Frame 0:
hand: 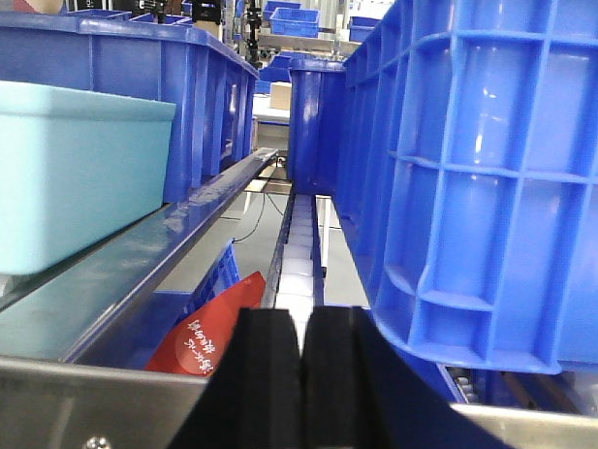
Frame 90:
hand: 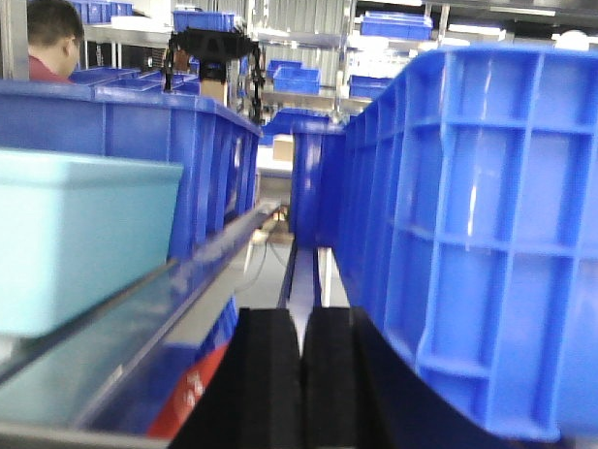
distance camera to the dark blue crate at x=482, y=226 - 19 centimetres.
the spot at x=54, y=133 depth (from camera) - 49 centimetres.
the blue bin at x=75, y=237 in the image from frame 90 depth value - 29 centimetres.
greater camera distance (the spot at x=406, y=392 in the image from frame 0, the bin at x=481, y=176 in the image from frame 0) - The bin at x=481, y=176 in the image from frame 0.
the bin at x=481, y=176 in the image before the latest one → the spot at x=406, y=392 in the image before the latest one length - 13 centimetres.
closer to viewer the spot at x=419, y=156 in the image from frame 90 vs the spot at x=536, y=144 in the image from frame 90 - The spot at x=536, y=144 in the image from frame 90.
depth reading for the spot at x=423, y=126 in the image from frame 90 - 21 centimetres.
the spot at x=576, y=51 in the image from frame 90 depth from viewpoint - 19 centimetres.
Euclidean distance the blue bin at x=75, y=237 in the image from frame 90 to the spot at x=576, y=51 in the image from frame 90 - 28 centimetres.
